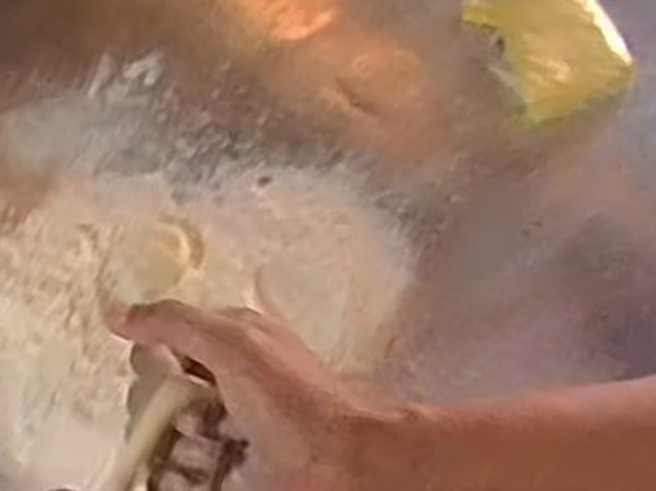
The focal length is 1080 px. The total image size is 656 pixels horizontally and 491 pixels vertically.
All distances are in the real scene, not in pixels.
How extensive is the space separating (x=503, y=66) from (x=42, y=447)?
0.43 metres

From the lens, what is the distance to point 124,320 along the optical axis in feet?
1.58

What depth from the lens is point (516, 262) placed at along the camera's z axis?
0.75 metres

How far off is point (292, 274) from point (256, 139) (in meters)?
0.11

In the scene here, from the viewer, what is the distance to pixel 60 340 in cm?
67.9

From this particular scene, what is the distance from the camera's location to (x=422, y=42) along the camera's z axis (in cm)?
83.2

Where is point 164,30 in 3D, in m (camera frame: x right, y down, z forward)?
(-0.137, -0.179, 0.899)

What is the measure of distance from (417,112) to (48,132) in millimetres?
268

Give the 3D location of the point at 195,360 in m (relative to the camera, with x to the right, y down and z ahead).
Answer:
(-0.058, 0.050, 0.476)

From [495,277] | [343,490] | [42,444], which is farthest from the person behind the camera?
[495,277]

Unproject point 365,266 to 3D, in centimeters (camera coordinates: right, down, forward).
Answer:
(2.5, 1.4, 73.6)

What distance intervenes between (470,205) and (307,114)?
0.446ft

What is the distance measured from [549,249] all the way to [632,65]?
0.526 feet

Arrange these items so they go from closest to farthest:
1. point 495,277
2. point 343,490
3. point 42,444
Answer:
point 343,490 → point 42,444 → point 495,277

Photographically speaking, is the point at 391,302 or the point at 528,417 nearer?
the point at 528,417

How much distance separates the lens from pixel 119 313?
1.584 feet

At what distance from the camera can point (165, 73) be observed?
2.616ft

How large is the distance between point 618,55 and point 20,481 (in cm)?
51.4

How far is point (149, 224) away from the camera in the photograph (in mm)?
733

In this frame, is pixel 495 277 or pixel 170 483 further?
pixel 495 277

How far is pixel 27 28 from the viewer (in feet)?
2.93

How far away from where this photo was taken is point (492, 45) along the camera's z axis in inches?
32.30
